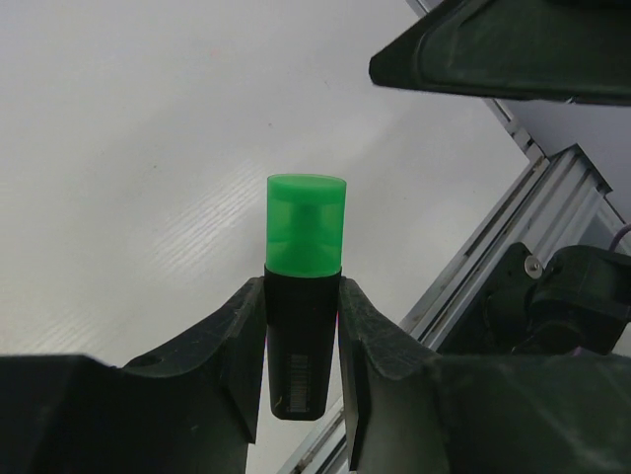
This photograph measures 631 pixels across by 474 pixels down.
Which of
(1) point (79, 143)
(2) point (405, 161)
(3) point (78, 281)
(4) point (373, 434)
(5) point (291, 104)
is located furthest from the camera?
(2) point (405, 161)

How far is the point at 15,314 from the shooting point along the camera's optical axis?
273 millimetres

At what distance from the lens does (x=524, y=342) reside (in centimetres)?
38.1

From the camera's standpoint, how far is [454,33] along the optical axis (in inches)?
4.27

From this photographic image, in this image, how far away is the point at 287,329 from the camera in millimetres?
139

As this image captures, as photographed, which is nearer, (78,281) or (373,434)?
(373,434)

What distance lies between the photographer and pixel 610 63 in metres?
0.105

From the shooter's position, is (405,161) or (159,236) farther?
(405,161)

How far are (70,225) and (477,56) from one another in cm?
30.9

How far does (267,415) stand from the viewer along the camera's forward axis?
32.7 cm

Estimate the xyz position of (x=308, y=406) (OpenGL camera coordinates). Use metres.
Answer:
(-0.004, -0.066, -0.155)

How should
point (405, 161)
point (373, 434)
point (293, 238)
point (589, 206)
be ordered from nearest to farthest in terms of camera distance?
point (373, 434) < point (293, 238) < point (405, 161) < point (589, 206)

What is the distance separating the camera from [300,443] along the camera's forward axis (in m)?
0.331

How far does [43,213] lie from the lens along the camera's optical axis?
0.966 ft

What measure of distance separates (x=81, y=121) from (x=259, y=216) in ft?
0.552

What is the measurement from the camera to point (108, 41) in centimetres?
34.3

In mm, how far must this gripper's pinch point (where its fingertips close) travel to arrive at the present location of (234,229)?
215

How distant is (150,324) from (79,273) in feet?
0.217

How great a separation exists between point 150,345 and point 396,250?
25.5 cm

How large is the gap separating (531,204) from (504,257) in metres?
0.104

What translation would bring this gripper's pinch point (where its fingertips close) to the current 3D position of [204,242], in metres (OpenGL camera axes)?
(-0.094, 0.016, -0.188)

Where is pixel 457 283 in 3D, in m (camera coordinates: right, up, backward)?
(0.159, -0.047, -0.438)

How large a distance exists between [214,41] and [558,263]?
1.290 ft

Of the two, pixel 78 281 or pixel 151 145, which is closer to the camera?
pixel 78 281

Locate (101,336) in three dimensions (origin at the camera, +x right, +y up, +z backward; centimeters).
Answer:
(-16.6, -7.1, -29.1)

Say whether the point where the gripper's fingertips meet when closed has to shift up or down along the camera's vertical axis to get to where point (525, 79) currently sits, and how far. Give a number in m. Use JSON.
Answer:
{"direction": "up", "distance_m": 0.063}

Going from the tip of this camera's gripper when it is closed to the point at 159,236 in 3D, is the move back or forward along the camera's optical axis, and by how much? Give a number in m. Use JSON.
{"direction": "forward", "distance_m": 0.174}
